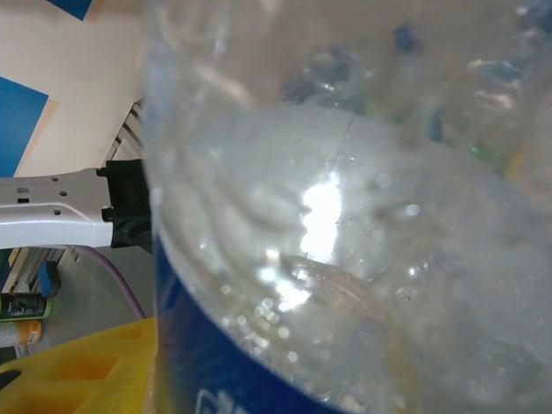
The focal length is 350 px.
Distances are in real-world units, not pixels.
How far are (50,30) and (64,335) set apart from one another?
1.678ft

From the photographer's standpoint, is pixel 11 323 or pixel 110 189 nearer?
pixel 110 189

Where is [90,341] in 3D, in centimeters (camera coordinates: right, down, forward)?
(-4.1, 3.0, 7.6)

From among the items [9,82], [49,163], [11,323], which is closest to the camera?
[9,82]

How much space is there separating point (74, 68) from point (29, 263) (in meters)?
0.48

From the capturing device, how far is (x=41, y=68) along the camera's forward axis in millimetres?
504

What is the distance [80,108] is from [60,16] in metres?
0.14

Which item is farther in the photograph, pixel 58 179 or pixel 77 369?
pixel 58 179

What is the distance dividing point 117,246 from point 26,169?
363 millimetres

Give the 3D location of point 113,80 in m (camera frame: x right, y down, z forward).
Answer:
(-0.272, -0.212, 0.578)

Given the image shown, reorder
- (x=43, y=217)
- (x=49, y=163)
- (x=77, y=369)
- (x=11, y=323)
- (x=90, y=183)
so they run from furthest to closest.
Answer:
(x=11, y=323) → (x=49, y=163) → (x=90, y=183) → (x=43, y=217) → (x=77, y=369)

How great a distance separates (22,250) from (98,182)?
2.078ft

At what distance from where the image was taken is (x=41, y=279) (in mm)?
693

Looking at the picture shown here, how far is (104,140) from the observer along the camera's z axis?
24.73 inches

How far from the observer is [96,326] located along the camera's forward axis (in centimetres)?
57.2

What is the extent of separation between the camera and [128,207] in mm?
321

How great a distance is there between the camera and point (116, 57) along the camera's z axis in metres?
0.56

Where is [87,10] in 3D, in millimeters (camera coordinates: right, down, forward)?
(-273, -285, 499)

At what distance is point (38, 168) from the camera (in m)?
0.58

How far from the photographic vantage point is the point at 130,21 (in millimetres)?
542

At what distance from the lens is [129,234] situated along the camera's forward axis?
1.078 ft

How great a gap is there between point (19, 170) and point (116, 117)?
178mm

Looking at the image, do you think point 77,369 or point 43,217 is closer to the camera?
point 77,369
